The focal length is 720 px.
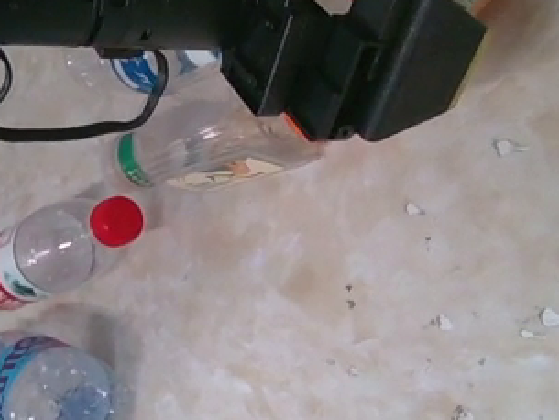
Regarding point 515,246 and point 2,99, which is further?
point 2,99

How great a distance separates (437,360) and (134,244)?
0.266m

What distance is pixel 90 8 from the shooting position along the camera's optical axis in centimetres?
22.1

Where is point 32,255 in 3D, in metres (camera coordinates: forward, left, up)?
(0.510, 0.176, -0.033)

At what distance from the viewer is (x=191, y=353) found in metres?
0.438

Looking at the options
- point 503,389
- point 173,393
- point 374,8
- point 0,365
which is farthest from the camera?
point 0,365

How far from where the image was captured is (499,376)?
0.936 ft

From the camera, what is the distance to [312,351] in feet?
1.193

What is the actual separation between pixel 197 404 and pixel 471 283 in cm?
19.7

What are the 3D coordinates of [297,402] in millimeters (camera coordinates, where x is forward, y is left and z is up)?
(365, -9, -97)

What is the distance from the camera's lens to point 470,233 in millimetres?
306

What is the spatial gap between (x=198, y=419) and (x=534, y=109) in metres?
0.256

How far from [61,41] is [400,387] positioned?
20.2 cm

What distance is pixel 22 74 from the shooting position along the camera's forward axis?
0.745 m

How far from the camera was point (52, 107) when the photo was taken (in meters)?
0.670

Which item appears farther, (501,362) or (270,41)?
(501,362)

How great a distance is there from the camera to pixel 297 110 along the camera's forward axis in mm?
266

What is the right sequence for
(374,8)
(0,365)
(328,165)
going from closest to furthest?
(374,8)
(328,165)
(0,365)

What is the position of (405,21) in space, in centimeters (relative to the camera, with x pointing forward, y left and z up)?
(23.7, -4.1, 6.2)

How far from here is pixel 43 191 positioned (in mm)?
650

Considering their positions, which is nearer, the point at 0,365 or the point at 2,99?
the point at 0,365

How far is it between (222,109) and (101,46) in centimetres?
14.9
